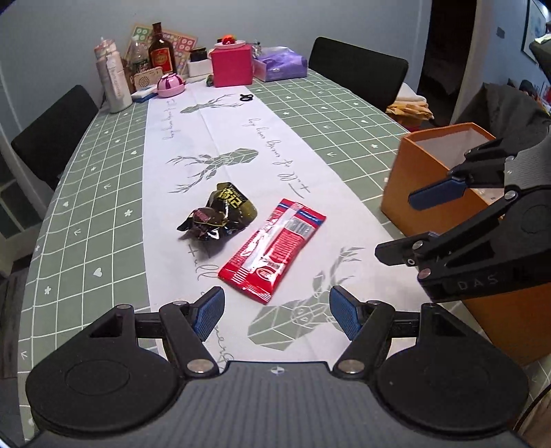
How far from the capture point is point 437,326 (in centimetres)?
7.9

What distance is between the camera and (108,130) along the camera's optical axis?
1.799 ft

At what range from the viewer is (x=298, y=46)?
0.908 meters

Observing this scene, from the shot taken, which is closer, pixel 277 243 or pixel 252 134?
pixel 277 243

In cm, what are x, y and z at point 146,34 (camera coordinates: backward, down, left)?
(-65.2, -72.0, 48.2)

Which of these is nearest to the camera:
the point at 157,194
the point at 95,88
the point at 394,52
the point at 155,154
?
the point at 157,194

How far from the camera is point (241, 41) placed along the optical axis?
2.067 ft

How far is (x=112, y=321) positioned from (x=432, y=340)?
11.1 cm

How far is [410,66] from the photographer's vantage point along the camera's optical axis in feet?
3.715

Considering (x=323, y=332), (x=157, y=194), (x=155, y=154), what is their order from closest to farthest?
(x=323, y=332)
(x=157, y=194)
(x=155, y=154)

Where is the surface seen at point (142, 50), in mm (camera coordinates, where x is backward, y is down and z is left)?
(-686, -666, 497)

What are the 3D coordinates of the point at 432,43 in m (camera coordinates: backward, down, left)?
(-1.813, -1.978, -1.660)

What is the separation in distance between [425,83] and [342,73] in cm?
288.5

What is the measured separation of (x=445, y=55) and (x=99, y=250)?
3035 millimetres

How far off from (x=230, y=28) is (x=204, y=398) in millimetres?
1102

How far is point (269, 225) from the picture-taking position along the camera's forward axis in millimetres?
300

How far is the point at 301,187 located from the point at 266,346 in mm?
226

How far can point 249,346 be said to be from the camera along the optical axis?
22.1cm

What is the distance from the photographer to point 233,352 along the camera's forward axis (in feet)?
0.711

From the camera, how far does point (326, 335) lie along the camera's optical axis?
0.743ft

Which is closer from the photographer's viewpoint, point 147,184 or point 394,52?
point 147,184

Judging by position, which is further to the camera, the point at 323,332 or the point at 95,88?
the point at 95,88

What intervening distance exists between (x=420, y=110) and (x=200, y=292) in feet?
3.667
